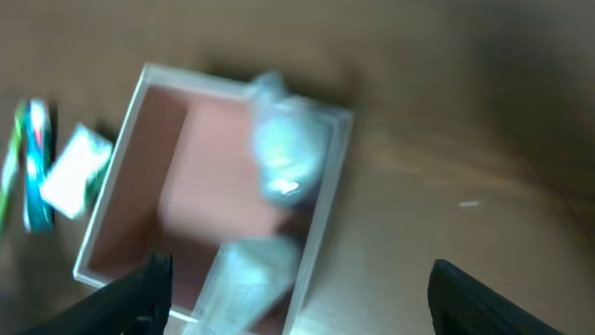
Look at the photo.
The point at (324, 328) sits 33.0 cm from the camera.
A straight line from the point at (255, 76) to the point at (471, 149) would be 25.2 cm long.
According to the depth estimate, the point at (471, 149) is 33.5 cm from the camera.
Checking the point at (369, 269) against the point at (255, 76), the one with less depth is the point at (369, 269).
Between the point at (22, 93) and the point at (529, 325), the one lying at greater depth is the point at (22, 93).
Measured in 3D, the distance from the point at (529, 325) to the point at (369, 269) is 28.5 cm.
